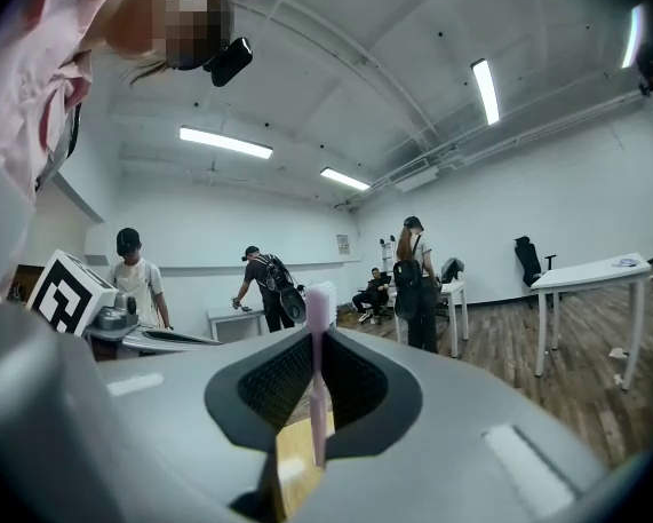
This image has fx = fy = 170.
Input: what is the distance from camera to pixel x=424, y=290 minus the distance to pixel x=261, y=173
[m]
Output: My estimate is -1.56 metres.
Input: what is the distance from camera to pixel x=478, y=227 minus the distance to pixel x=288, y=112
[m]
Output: My estimate is 0.75 metres.
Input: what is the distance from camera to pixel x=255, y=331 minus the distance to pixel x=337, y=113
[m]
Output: My estimate is 0.87 metres.
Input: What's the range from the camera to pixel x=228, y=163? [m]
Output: Approximately 2.52 metres.
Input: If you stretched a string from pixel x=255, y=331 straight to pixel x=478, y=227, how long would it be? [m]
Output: Around 4.59 metres, point to point.
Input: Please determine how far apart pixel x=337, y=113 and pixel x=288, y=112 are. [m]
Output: Around 0.73 metres, point to point.
